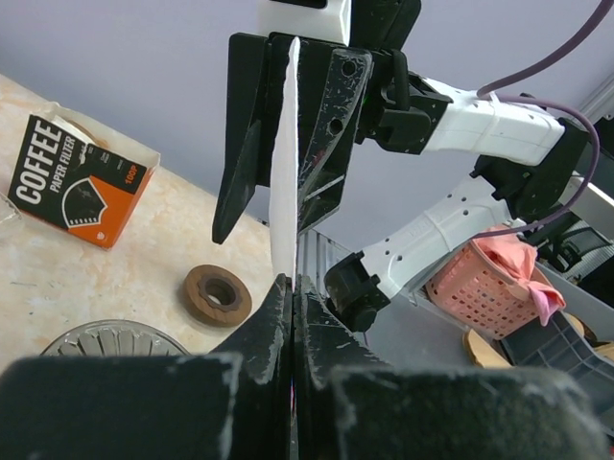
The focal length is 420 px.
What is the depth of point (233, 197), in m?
0.242
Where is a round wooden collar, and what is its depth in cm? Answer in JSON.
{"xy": [220, 302], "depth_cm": 59.1}
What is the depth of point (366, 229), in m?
0.909
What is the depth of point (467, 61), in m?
0.712
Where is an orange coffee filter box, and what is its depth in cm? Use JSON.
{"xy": [84, 168], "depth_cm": 48.0}
